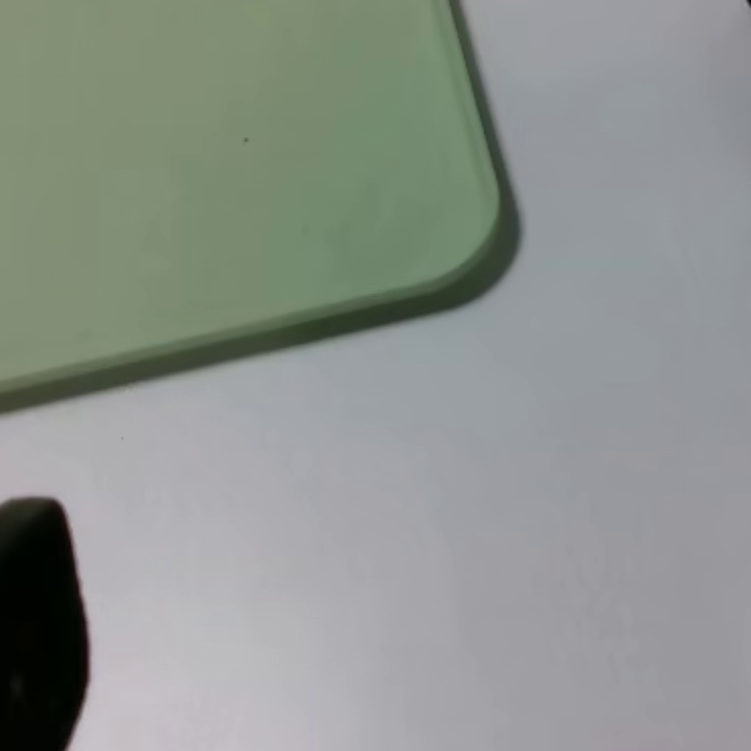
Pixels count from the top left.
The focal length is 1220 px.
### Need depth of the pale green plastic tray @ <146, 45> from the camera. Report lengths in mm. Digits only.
445

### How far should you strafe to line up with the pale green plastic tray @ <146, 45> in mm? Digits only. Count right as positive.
-143

